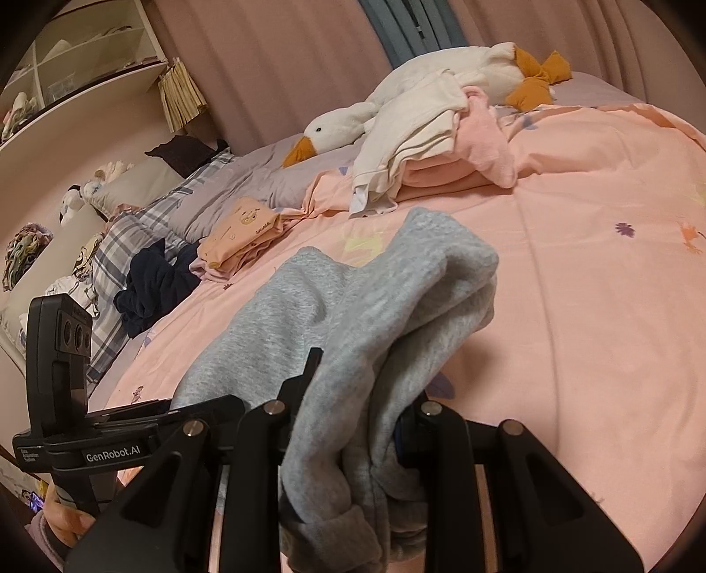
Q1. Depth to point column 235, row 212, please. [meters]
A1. Approx. 0.542 meters

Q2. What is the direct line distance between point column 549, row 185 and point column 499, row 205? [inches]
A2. Approx. 3.9 inches

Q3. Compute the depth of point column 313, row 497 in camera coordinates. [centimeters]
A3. Approx. 6.2 centimeters

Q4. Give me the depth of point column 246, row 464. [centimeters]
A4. Approx. 5.5 centimeters

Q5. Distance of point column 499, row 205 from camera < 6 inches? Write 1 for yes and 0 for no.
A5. 0

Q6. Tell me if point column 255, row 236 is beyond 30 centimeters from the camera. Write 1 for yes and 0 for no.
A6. 1

